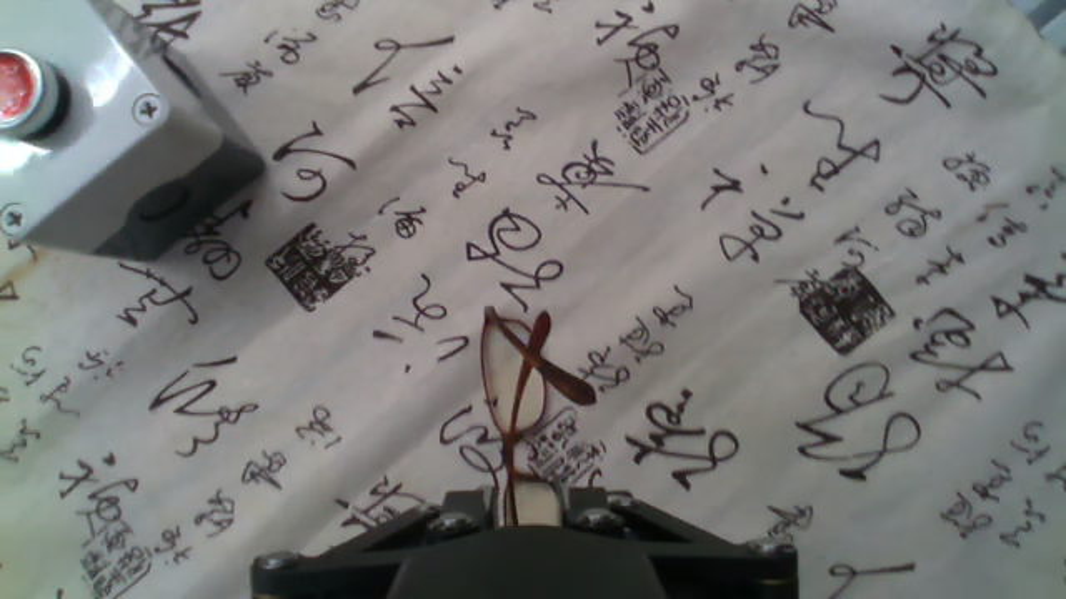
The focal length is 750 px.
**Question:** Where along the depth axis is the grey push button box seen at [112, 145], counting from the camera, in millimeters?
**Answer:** 259 millimetres.

